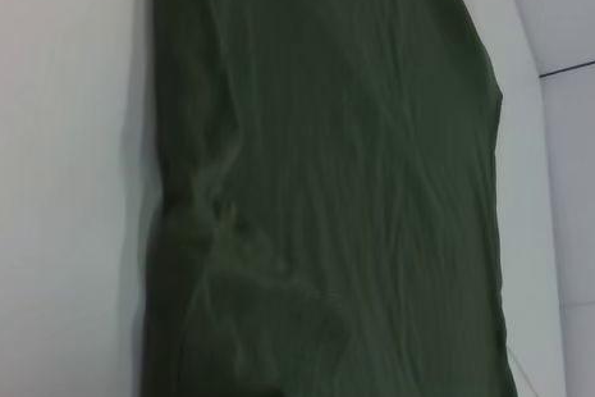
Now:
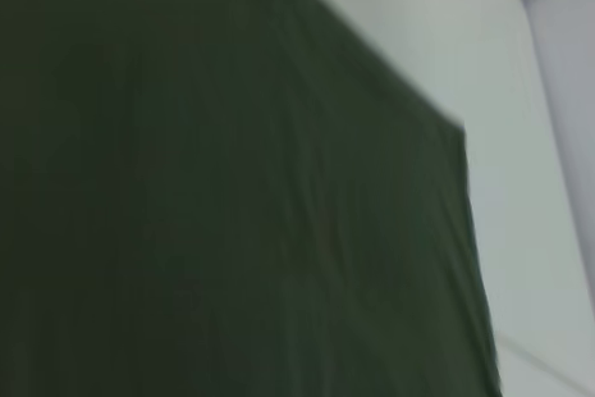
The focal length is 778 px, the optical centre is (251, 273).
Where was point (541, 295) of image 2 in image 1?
[533, 323]
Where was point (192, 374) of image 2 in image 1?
[319, 232]
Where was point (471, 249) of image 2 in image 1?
[497, 251]
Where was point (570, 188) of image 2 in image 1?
[556, 246]
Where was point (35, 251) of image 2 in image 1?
[233, 54]
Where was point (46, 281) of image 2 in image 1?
[238, 85]
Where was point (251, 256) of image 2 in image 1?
[363, 159]
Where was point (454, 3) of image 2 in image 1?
[499, 42]
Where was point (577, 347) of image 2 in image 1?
[551, 383]
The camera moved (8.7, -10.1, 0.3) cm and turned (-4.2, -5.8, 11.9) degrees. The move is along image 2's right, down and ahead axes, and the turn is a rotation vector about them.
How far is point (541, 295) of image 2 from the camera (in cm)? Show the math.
In image 1: (533, 323)
Lens distortion: small
With the camera's turn undone = (533, 323) rotated by (4.2, 5.8, -11.9) degrees = (624, 197)
Shift in y = 197 − 295 = -98 px
Pixels from centre = 197 − 273 = -76 px
Depth = (focal length × move down − pixels from centre × move ahead) / shift = (778 × (-10.1) − (-76) × 0.3) / (-98) = (-7857.8 − (-22.8)) / (-98) = -7835 / (-98) = 79.9 cm
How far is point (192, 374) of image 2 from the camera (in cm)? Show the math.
In image 1: (319, 232)
Lens distortion: small
With the camera's turn undone = (319, 232) rotated by (4.2, 5.8, -11.9) degrees = (383, 152)
Shift in y = 152 − 374 = -222 px
Pixels from centre = 152 − 273 = -121 px
Depth = (focal length × move down − pixels from centre × move ahead) / shift = (778 × (-10.1) − (-121) × 0.3) / (-222) = (-7857.8 − (-36.3)) / (-222) = -7821.5 / (-222) = 35.2 cm
